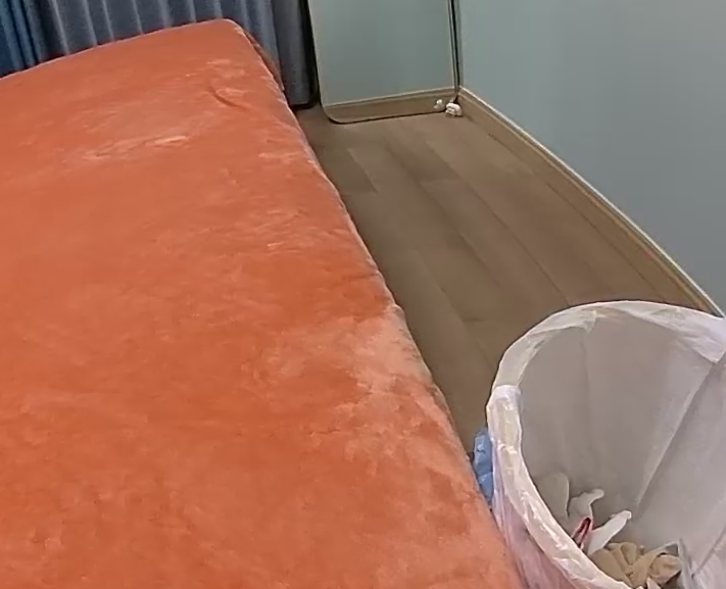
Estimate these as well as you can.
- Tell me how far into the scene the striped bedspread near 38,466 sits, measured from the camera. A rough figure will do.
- I can't answer that: there isn't a striped bedspread in the photo.
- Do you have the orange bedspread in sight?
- yes
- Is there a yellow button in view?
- no
